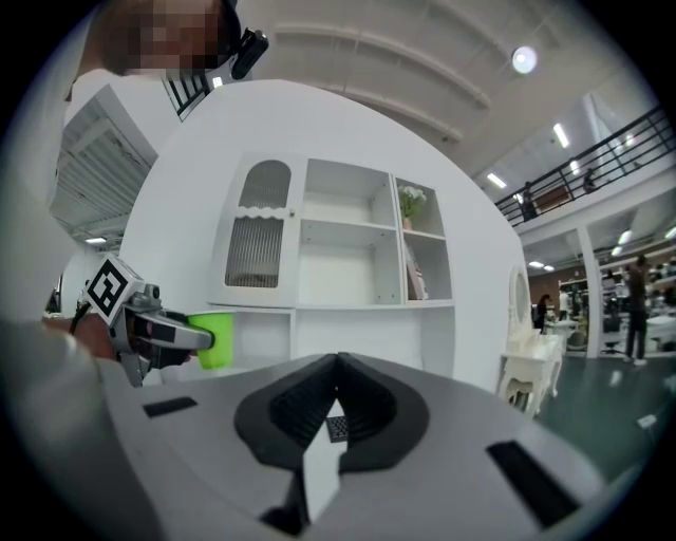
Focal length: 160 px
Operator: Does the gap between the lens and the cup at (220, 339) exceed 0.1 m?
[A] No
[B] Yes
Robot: B
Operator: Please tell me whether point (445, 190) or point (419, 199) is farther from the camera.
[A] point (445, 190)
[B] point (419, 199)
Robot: A
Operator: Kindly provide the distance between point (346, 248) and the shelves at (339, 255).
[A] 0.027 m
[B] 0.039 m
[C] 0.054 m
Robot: C
